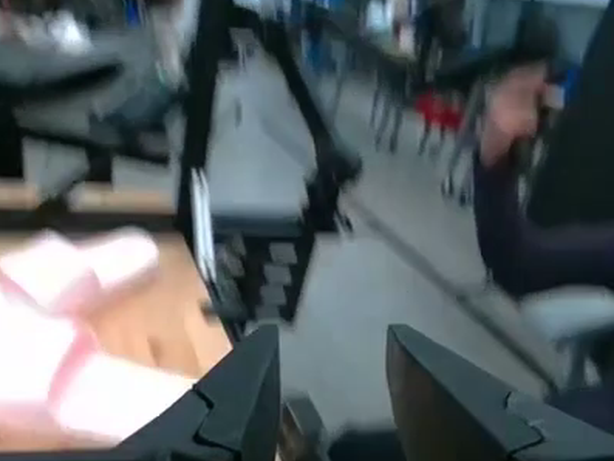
The surface at (8,51) to the surface at (395,234), how far in m?
=> 2.50
Please report the distance between the lens and the surface at (317,302). (in m)
=> 2.29
What is the distance between the surface at (317,302) and the surface at (399,218), measured point to point in m?
=> 1.35
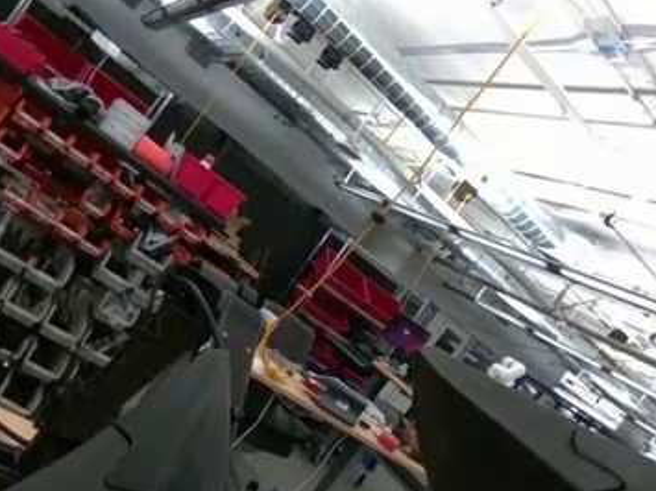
The surface at (546,15) to the surface at (352,423), how far in m?
=> 2.50
Please report the distance between the lens and the surface at (605,191). (in m)
=> 4.86
What is the distance between the surface at (488,344) and the surface at (187,244), measured point to point in m?
=> 3.97
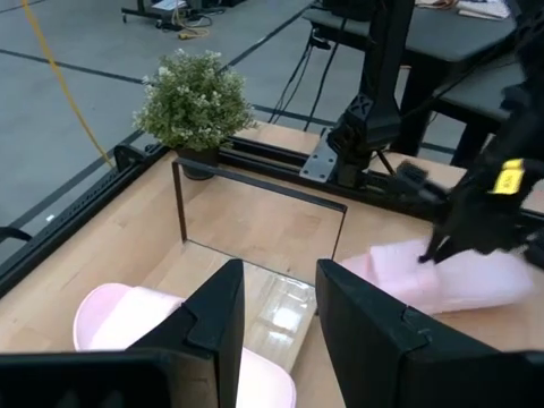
The surface at (350,91) to the surface at (503,166), how far in m?
=> 2.84
Please report the distance between the lens and the surface at (7,221). (in m)
=> 1.75
What is the distance between the surface at (338,83) and the surface at (371,110), measured point to point in m?
=> 2.75
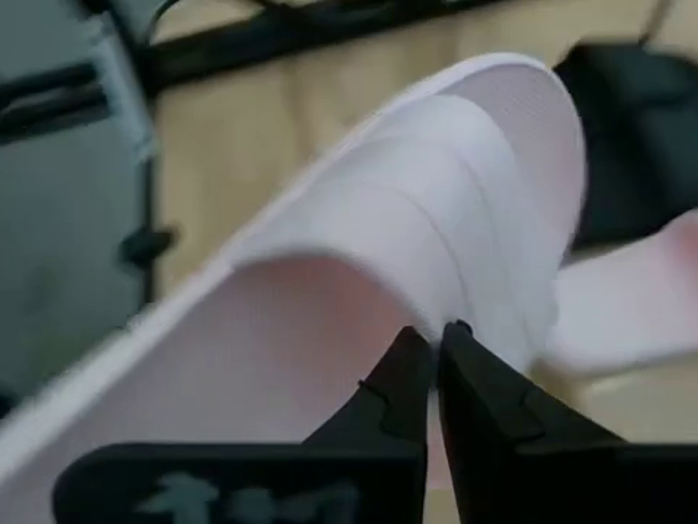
The surface at (695,344) to the surface at (179,171), how far in m?
=> 0.53
Please report the distance between the lens and the surface at (383,259). (in m)
=> 0.10
What is the distance between the surface at (298,355) and the surface at (383,259), measured point to point in m?
=> 0.06
